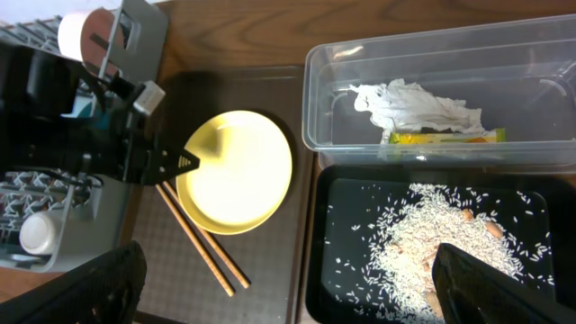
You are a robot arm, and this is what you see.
Give the depth of the spot at x=542, y=136 relative to the camera. Use millimeters. Answer in a sentence.
Answer:
I'd say 347 millimetres.
In this image, is the spot at x=106, y=301 over 34 millimetres away from the camera? True or false?
Answer:
True
Which is farther out, the spot at x=341, y=141 or the spot at x=94, y=270? Answer in a sentence.
Answer:
The spot at x=341, y=141 sits farther back.
How far away does the spot at x=349, y=168 sit from the point where this was shot, in millimeters? Tell me briefly.
Answer:
392 millimetres from the camera.
Is it the spot at x=235, y=185 or the spot at x=474, y=310 that's farther from the camera? Answer in a sentence.
Answer:
It's the spot at x=235, y=185.
Estimate the distance that separates the spot at x=542, y=136 and the spot at x=341, y=141. Use millimeters. Tell me briefly.
Answer:
Approximately 238 millimetres.
how far apart the spot at x=349, y=168 and the spot at x=94, y=270
Use millimeters. Answer in a sentence.
Answer:
I get 343 millimetres.
